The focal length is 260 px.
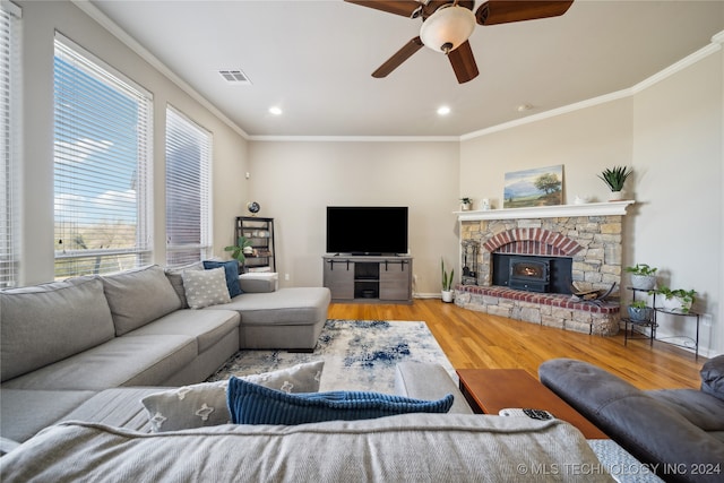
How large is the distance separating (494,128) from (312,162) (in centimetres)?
303

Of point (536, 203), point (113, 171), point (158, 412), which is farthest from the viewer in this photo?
point (536, 203)

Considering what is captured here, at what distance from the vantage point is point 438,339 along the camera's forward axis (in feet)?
9.47

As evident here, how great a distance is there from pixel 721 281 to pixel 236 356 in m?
4.41

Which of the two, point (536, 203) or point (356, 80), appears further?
point (536, 203)

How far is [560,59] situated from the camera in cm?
256

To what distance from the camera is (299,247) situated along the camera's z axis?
4727mm

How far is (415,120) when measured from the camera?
393cm

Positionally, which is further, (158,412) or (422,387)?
(422,387)

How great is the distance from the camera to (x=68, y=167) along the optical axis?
75.2 inches

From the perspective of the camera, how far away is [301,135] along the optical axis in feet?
14.9

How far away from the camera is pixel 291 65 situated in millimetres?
2648

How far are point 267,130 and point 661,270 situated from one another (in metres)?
5.48

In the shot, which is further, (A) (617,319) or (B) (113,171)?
(A) (617,319)

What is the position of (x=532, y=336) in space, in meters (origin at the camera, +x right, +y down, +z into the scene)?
(1.94, 1.08, 3.02)

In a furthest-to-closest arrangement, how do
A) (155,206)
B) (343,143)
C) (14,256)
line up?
(343,143), (155,206), (14,256)

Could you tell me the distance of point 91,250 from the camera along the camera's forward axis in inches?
82.7

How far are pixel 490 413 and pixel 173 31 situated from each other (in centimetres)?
344

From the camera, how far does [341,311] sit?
3887 mm

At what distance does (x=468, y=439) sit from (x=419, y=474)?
0.11 meters

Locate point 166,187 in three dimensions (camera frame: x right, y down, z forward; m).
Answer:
(-2.13, -0.59, 2.88)

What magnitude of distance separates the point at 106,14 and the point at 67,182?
139 cm

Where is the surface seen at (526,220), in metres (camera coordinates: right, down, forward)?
(2.40, -0.31, 3.87)
